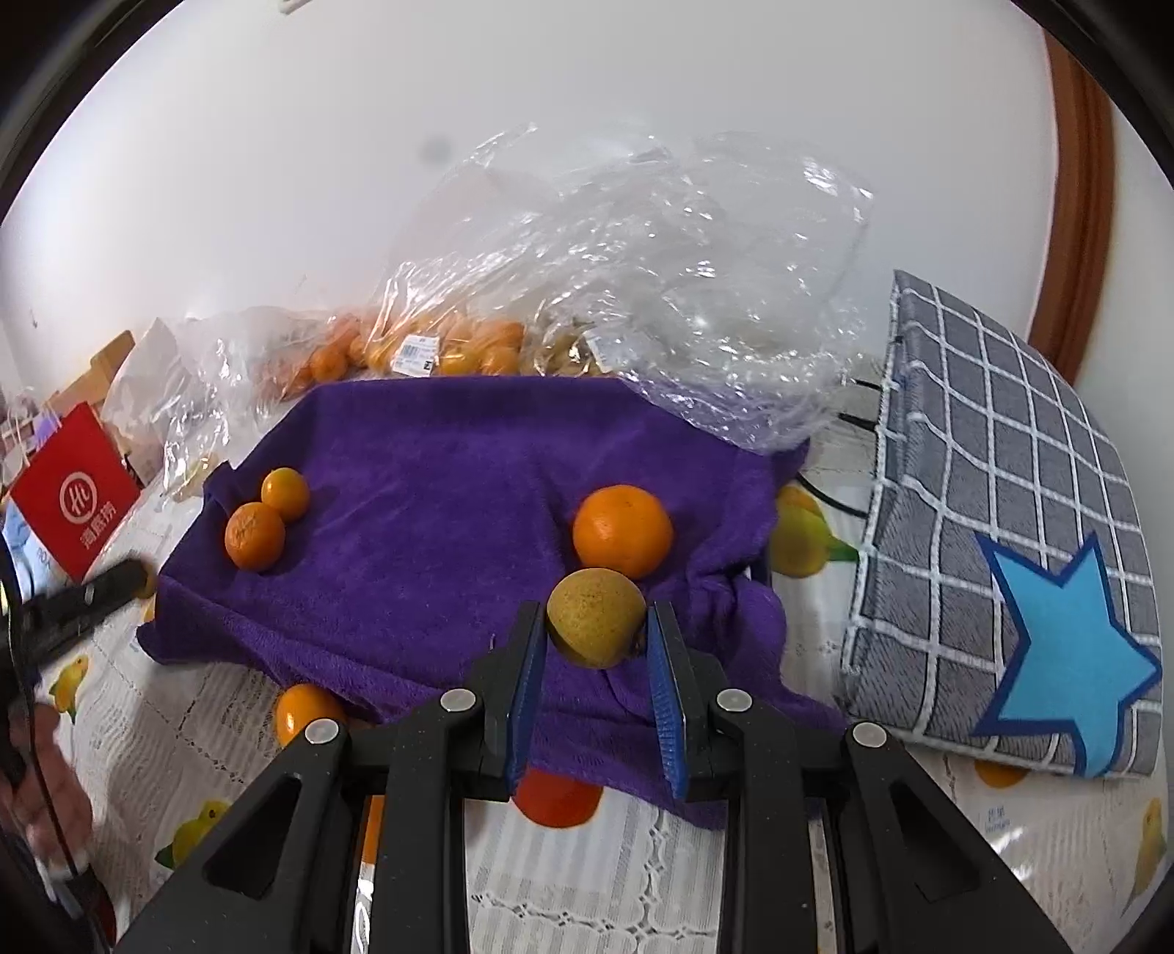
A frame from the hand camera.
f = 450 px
Which sits in front relative to the camera, the larger orange or the purple towel?
Answer: Looking at the larger orange and the purple towel, the camera sits closer to the larger orange.
What does the yellow-green fruit measure across?
Answer: The yellow-green fruit has a width of 3cm.
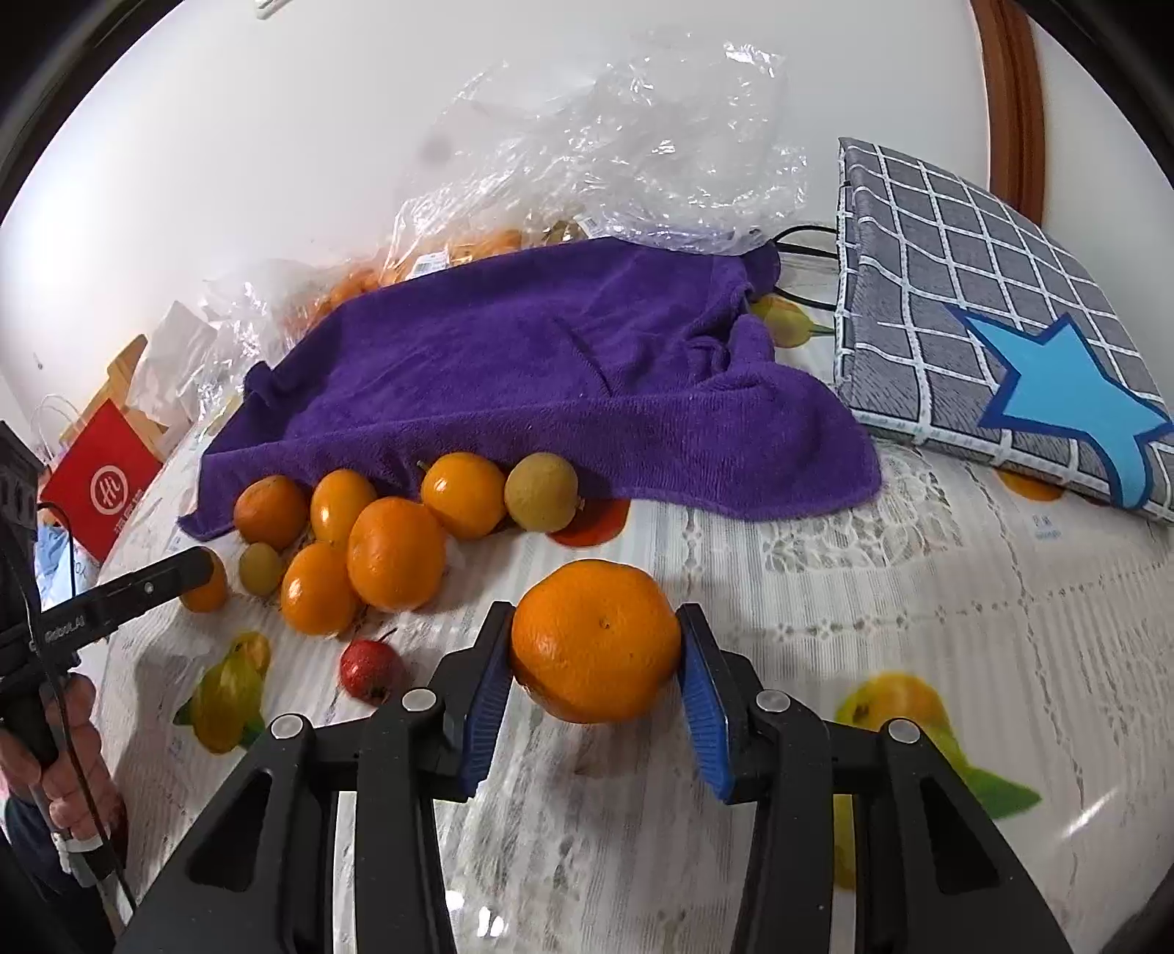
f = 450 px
Which sits in front relative to the camera, the large orange or the small red fruit?
Answer: Looking at the large orange and the small red fruit, the camera sits closer to the large orange.
What does the large orange measure across?
Answer: The large orange has a width of 4cm.
